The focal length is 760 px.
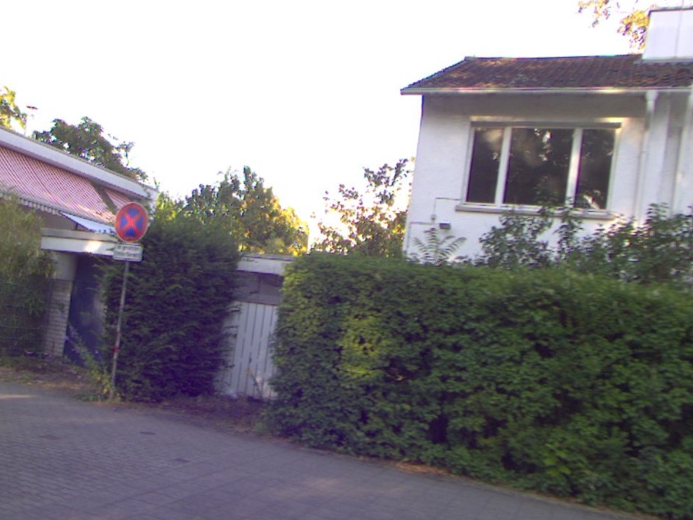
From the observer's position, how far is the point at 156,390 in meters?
11.3

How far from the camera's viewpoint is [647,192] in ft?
43.7

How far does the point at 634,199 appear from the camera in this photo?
13357 millimetres

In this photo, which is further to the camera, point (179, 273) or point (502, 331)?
point (179, 273)

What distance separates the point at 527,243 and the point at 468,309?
15.5ft

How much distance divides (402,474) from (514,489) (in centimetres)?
127

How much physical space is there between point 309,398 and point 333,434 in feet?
1.74

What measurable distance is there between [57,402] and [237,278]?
14.2ft

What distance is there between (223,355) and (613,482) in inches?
276

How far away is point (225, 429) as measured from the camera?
33.0 ft

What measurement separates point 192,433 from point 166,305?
265 centimetres

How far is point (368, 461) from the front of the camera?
9161mm

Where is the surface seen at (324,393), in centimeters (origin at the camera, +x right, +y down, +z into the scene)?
(-28, 162, 954)

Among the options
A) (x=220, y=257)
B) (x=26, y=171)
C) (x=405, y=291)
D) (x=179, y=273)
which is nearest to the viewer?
(x=405, y=291)

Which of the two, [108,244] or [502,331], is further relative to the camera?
[108,244]

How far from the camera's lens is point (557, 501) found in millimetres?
8660

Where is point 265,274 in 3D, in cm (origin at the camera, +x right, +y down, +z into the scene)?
(-144, 25, 1338)

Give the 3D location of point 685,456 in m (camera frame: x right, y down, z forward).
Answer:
(3.47, 1.98, 8.42)

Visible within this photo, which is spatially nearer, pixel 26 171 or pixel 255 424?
pixel 255 424

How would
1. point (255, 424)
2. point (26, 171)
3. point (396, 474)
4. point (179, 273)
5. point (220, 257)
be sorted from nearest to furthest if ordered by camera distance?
point (396, 474) < point (255, 424) < point (179, 273) < point (220, 257) < point (26, 171)

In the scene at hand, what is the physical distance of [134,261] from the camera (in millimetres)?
11098

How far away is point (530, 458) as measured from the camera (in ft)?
29.5

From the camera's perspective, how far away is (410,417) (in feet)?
31.2
